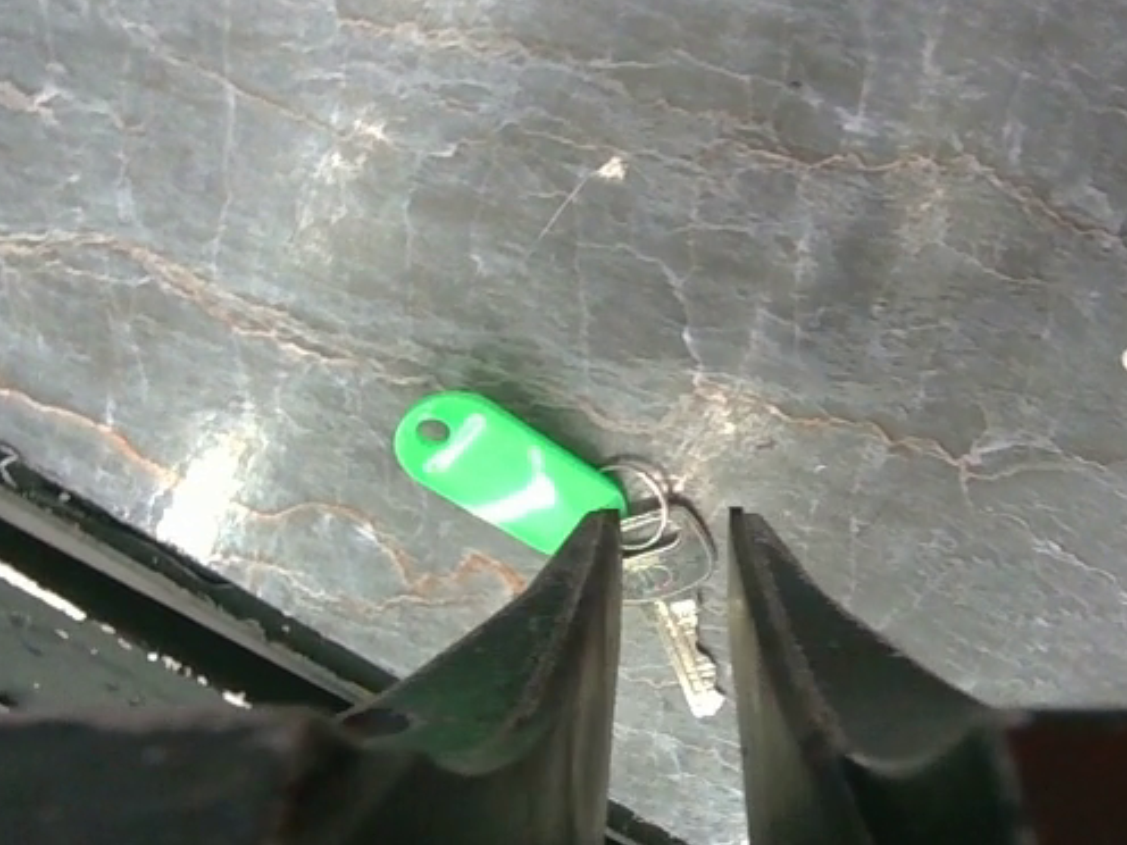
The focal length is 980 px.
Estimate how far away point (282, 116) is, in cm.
16.9
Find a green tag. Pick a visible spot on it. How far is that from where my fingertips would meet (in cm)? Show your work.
Where the fingertips would meet: pixel (673, 536), depth: about 14.9 cm
Green tag: pixel (473, 453), depth: about 18.2 cm
Forward = object depth - fingertip depth = 18.2 - 14.9 = 3.3 cm
Right of the fingertips: about -3.7 cm
Down from the fingertips: about -1.2 cm
Total distance = sqrt(forward^2 + right^2 + down^2) = sqrt(3.3^2 + (-3.7)^2 + (-1.2)^2) = 5.1 cm
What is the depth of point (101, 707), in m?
0.23
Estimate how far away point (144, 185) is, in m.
0.18
